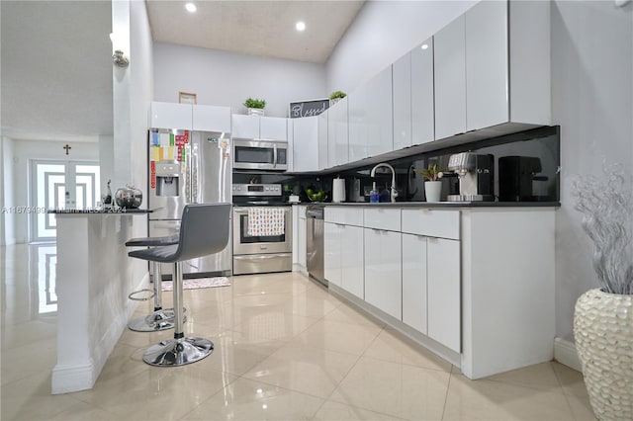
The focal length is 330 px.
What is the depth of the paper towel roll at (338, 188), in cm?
428.5
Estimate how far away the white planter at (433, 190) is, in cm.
250.4
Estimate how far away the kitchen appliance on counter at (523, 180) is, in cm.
210.4
